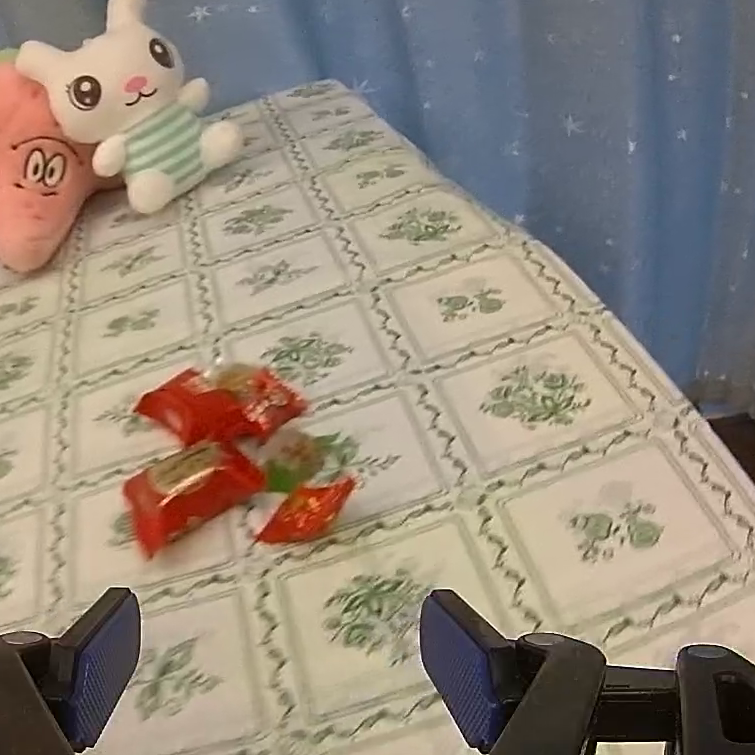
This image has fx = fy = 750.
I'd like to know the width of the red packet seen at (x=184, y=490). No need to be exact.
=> 3 centimeters
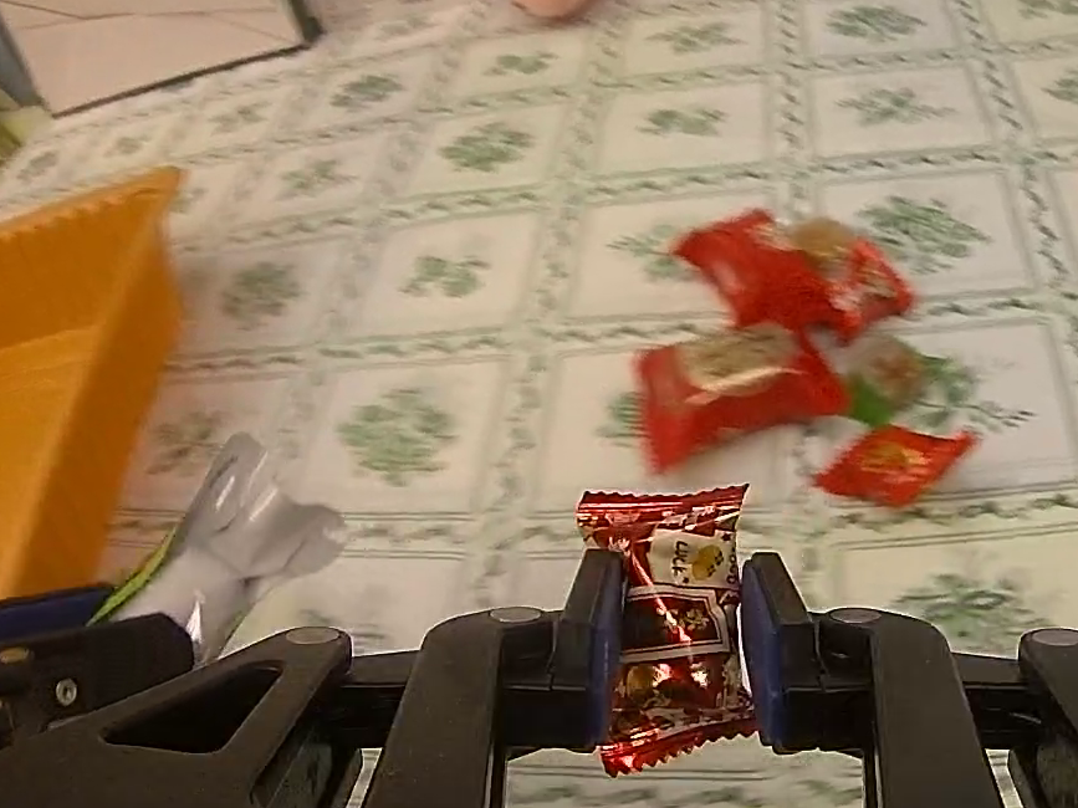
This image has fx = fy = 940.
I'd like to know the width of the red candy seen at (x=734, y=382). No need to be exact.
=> 3 centimeters
